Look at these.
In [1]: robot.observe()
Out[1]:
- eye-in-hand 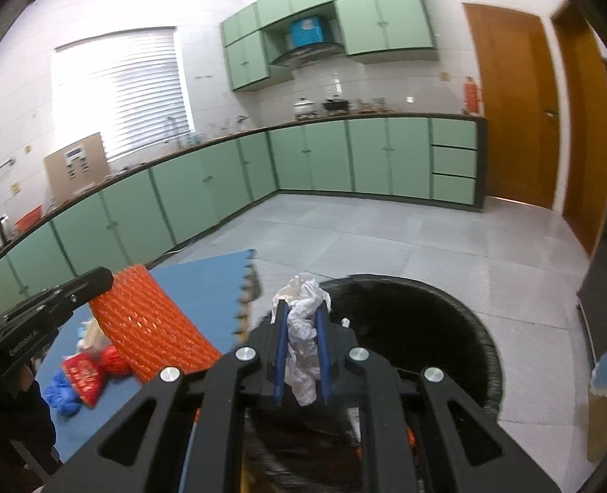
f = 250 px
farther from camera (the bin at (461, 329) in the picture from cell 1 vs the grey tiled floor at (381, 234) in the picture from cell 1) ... The grey tiled floor.
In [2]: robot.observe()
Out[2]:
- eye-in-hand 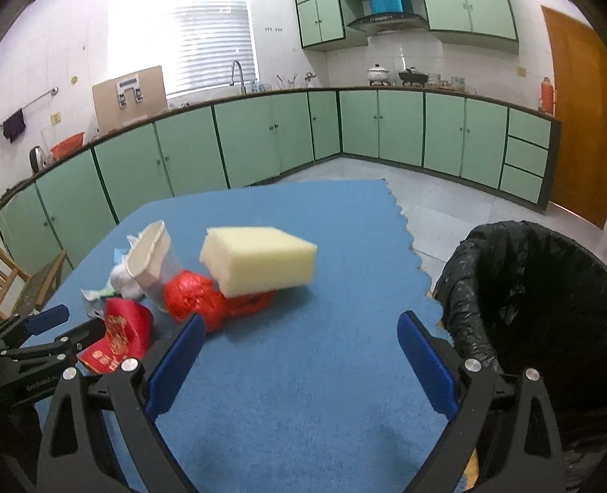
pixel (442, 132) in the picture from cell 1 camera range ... 1.4 m.
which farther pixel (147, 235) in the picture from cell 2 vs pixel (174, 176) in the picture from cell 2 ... Pixel (174, 176) in the picture from cell 2.
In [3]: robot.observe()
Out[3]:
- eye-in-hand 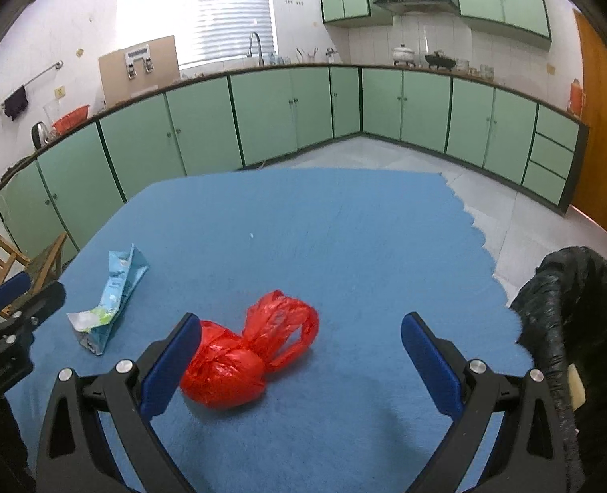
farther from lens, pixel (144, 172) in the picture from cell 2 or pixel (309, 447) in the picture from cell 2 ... Pixel (144, 172) in the picture from cell 2.
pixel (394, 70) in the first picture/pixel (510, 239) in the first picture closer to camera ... Pixel (510, 239) in the first picture.
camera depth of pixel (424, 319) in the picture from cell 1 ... 0.3 m.
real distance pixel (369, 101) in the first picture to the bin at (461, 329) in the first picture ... 2.1 m.
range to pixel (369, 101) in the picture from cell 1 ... 1.8 m.
